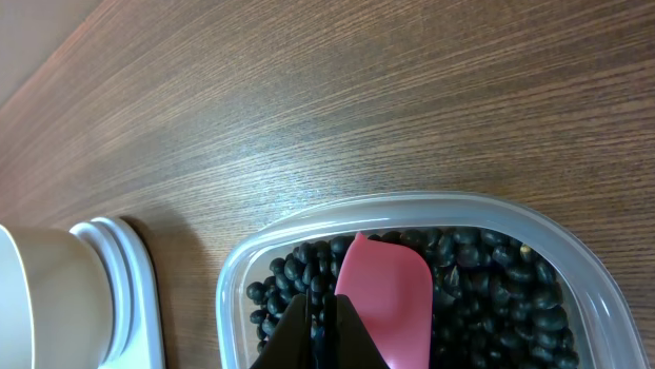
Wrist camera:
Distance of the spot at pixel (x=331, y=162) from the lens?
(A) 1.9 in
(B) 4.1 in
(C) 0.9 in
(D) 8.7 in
(D)
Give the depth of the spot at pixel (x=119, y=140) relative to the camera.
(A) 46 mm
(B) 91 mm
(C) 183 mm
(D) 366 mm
(D)
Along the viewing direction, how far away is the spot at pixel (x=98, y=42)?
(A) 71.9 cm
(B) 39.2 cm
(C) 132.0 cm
(B)
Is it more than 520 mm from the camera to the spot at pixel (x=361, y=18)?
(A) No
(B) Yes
(A)
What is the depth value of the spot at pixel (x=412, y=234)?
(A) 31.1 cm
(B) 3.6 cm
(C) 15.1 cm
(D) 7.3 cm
(C)
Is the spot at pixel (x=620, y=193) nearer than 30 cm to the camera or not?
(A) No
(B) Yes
(B)
